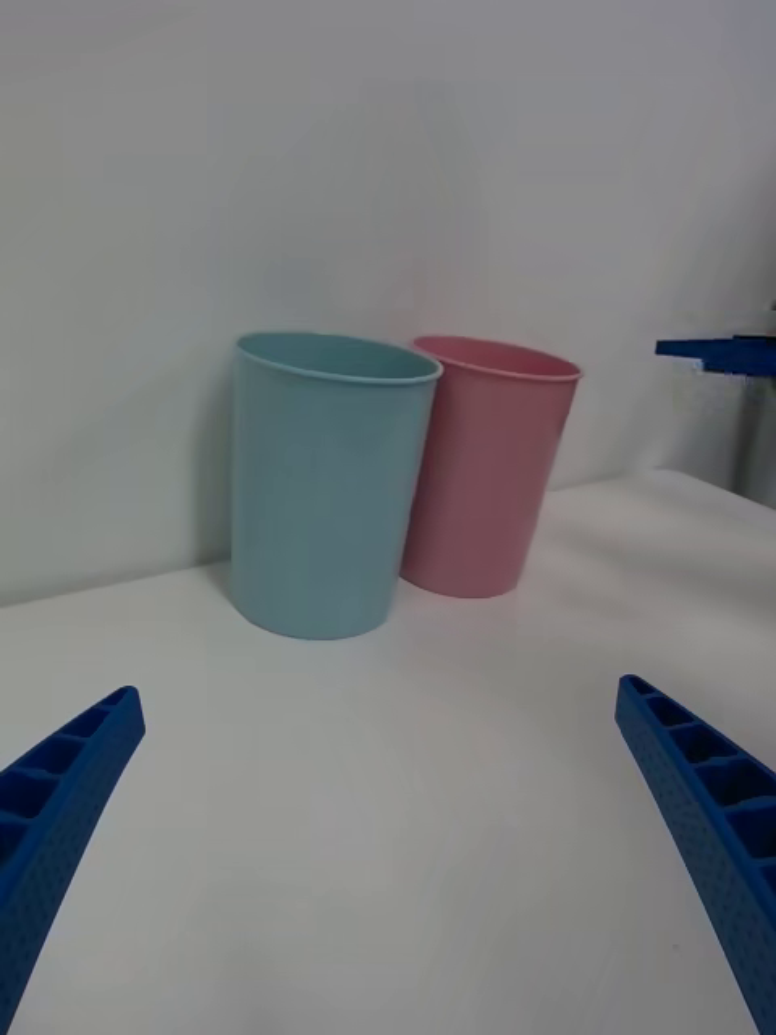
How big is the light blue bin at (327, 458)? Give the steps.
Real size ≈ 26.6 cm
Opposite edges: (311, 637), (341, 336)
Size in the image = √((341 - 311)² + (637 - 336)²) = 302 px
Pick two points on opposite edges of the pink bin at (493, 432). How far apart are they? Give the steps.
Real size ≈ 25.9 cm
Opposite edges: (484, 596), (498, 344)
Size in the image = √((498 - 484)² + (596 - 344)²) = 252 px
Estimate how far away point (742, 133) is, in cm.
84.1
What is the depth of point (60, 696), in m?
0.410
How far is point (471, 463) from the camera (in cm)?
54.5
